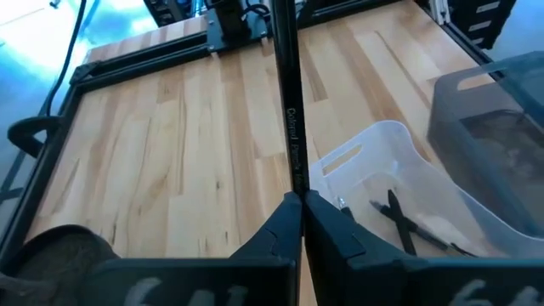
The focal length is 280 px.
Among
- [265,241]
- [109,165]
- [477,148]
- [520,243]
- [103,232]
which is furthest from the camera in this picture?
[109,165]

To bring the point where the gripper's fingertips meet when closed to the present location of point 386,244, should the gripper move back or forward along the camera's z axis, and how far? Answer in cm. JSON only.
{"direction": "back", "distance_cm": 4.5}

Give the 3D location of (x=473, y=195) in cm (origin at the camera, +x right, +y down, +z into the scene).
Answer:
(23.2, 4.7, 31.7)

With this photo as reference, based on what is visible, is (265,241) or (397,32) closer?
(265,241)

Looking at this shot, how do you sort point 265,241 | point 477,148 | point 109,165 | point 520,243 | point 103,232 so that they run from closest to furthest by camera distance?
1. point 265,241
2. point 520,243
3. point 477,148
4. point 103,232
5. point 109,165

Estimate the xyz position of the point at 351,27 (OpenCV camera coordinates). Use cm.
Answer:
(15.6, -25.9, 55.4)

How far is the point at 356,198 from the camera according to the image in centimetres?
34.2

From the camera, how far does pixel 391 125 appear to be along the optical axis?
1.281 ft

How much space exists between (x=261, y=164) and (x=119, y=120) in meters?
0.325

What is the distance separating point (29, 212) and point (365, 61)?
1.998ft

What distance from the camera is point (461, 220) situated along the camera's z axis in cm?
30.2

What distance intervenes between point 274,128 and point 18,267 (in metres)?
0.345

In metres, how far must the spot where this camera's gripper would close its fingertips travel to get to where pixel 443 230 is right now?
0.267

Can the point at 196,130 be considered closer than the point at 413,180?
No

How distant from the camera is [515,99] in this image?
1.202ft

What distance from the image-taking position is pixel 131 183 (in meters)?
0.436

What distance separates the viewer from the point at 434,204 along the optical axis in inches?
12.53

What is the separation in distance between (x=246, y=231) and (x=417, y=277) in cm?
32.7

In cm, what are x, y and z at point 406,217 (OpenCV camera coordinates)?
(15.3, 7.1, 31.6)

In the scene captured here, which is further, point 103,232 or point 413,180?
point 103,232

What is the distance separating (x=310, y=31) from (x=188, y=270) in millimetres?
613

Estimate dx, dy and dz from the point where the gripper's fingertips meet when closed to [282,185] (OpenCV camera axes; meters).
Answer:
(0.001, 0.022, 0.266)

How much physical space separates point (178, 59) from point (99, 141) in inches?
9.26

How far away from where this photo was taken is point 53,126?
526mm

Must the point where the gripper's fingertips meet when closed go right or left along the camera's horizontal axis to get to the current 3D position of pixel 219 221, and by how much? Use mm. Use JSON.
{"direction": "left", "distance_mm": 83}

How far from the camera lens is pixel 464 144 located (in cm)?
33.5

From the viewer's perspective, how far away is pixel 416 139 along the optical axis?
1.221 feet
